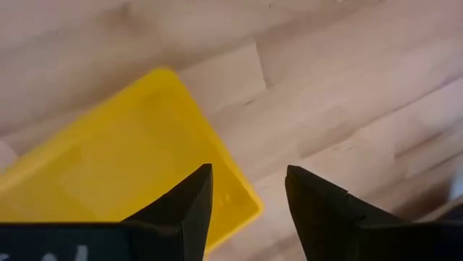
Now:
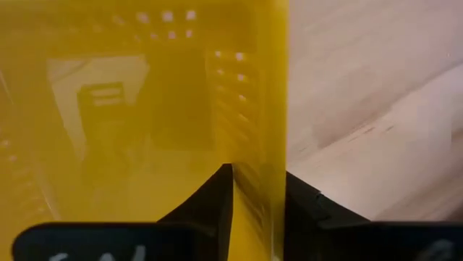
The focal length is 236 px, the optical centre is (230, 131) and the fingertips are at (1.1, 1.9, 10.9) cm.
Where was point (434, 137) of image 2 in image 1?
[383, 154]
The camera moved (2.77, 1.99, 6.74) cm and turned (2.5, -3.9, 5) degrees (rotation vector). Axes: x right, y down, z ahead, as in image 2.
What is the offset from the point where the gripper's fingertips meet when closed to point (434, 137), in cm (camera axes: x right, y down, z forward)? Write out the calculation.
In image 1: (383, 154)
Lens distortion: small
With the camera's turn undone = (383, 154) rotated by (-2.5, 3.9, -5) degrees = (410, 151)
Shift in x = 410 - 434 = -24 px
Pixels from centre = 410 - 230 = 180 px
Depth = (focal length · move right - pixels from centre · move ahead) / shift = (236 · 2.77 - 180 · 6.74) / (-24) = (653.72 - 1213.2) / (-24) = -559.48 / (-24) = 23.3 cm
Right of the camera ≈ 20.4 cm
Down from the camera ≈ 0.6 cm
Offset = (right, down, depth) - fingertips = (20.4, 0.6, 23.3) - (1.1, 1.9, 10.9) = (19.3, -1.3, 12.4) cm
Between the fingers? no
